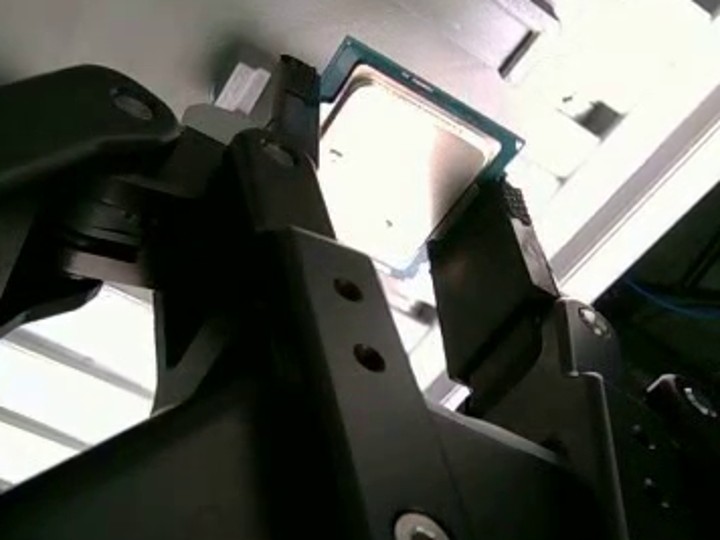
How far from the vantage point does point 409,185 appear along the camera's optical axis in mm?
164

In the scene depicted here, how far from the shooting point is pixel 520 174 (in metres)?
0.23

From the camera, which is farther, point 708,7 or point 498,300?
point 708,7

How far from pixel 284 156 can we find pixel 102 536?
7.2 centimetres

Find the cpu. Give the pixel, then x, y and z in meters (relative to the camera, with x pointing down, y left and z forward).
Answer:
(401, 160), at (-0.021, -0.008, 0.161)

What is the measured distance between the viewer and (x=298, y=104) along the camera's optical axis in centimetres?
14.4

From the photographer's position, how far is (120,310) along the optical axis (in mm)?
255

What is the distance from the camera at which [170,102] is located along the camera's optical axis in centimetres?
20.6

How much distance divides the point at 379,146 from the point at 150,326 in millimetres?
132

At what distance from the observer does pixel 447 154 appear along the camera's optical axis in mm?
162

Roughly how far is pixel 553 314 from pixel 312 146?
0.05m

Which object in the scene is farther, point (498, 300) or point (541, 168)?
point (541, 168)

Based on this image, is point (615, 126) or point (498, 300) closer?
point (498, 300)

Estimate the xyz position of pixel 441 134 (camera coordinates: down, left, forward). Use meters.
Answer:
(-0.026, -0.016, 0.160)

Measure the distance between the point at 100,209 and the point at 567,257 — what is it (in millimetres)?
169

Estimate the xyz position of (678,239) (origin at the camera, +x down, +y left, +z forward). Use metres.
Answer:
(-0.044, -0.471, 1.207)

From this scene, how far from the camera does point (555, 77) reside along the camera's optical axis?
0.21m

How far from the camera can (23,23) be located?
19.3 centimetres
